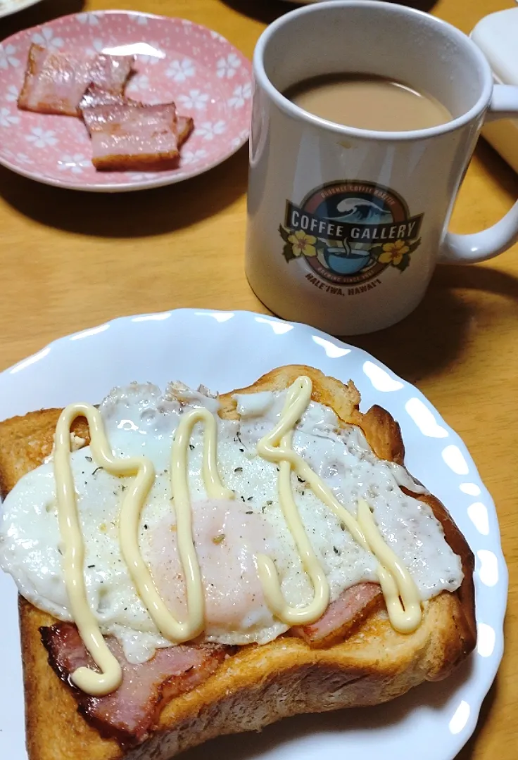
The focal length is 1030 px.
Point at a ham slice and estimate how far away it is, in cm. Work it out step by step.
Pixel: (136, 682)
Endpoints: (60, 677), (205, 680)
Size in the image = √((205 - 60)² + (680 - 677)²) = 145 px
True size ≈ 4.3 cm
Depth = focal length × true size / size in the image = 1030 × 4.3 / 145 = 30.5 cm
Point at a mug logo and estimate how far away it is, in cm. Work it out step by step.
Pixel: (350, 231)
Endpoints: (279, 231), (419, 230)
Size in the image = √((419 - 279)² + (231 - 230)²) = 140 px
True size ≈ 4.9 cm
Depth = focal length × true size / size in the image = 1030 × 4.9 / 140 = 36.0 cm
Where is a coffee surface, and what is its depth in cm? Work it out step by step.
Pixel: (367, 103)
Endpoints: (286, 91), (451, 116)
Size in the image = √((451 - 286)² + (116 - 91)²) = 167 px
True size ≈ 6.2 cm
Depth = focal length × true size / size in the image = 1030 × 6.2 / 167 = 38.2 cm
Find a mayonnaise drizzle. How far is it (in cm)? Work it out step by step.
Pixel: (181, 504)
Endpoints: (60, 528), (392, 549)
Size in the image = √((392 - 60)² + (549 - 528)²) = 333 px
True size ≈ 10.5 cm
Depth = focal length × true size / size in the image = 1030 × 10.5 / 333 = 32.5 cm
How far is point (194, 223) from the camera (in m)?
0.461
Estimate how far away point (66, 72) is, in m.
0.484
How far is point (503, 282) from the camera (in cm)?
44.4
